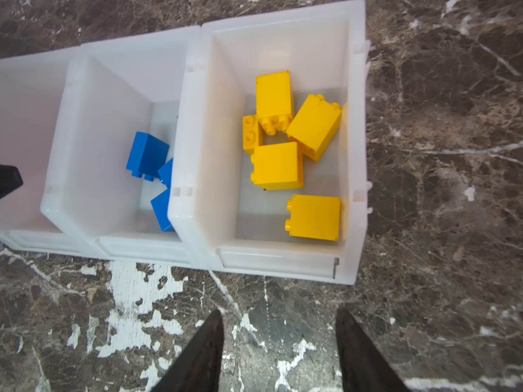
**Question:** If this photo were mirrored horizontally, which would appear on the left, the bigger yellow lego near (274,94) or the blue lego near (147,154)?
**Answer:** the bigger yellow lego

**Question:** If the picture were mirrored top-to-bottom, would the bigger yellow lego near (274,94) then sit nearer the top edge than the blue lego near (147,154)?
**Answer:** no

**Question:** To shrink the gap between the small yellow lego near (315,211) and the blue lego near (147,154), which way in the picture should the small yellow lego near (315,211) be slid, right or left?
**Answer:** left

